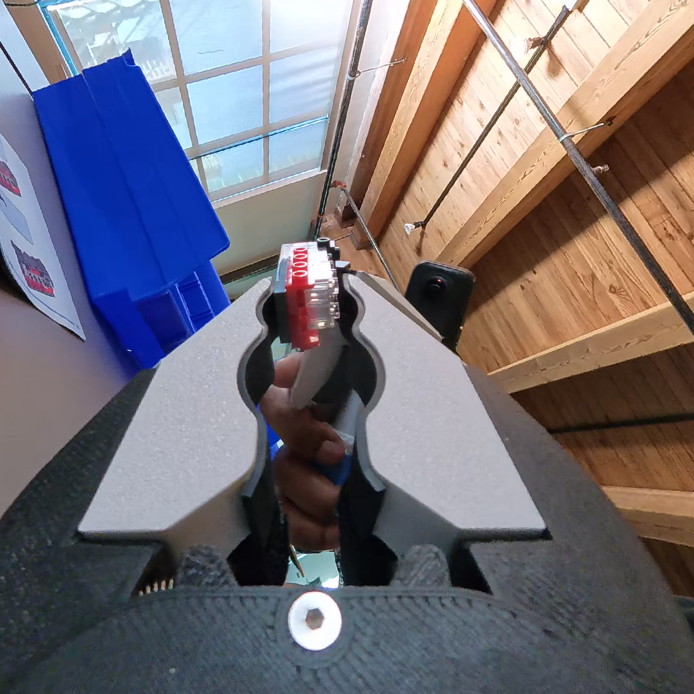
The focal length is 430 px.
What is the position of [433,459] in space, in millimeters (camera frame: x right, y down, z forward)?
(14, 19, 77)

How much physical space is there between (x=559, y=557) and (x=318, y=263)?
0.318 feet

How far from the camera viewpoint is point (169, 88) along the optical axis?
307.8cm

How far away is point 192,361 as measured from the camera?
0.311 feet

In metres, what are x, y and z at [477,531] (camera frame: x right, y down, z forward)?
(0.019, 0.027, 0.067)

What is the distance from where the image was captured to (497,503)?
7.1 cm

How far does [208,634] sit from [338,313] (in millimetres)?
89

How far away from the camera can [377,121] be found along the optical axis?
4.219m

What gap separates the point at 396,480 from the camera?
0.072m

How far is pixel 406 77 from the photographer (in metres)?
3.807

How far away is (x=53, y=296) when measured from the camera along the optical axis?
215 millimetres

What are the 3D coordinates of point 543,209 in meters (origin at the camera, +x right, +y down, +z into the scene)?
(1.415, -1.027, 3.275)

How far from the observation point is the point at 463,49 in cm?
315.3

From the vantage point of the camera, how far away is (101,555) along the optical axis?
0.060 meters

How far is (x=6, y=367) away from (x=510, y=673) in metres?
0.166

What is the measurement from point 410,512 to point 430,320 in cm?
24.7
